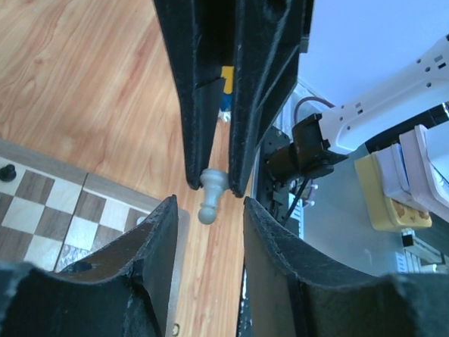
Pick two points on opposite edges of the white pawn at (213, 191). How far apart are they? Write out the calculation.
Actual size ≈ 2.4 cm
Endpoints: (212, 223), (214, 169)
Apparent size = sqrt((214 - 212)^2 + (223 - 169)^2) = 54 px
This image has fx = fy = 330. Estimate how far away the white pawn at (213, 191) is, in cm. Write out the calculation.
Distance from the camera = focal length * actual size / apparent size = 330 * 2.4 / 54 = 14.7 cm
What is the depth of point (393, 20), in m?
0.665
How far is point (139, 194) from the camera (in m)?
0.405
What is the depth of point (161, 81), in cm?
53.5
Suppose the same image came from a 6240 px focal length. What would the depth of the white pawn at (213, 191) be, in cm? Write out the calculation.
Distance from the camera = focal length * actual size / apparent size = 6240 * 2.4 / 54 = 277.3 cm
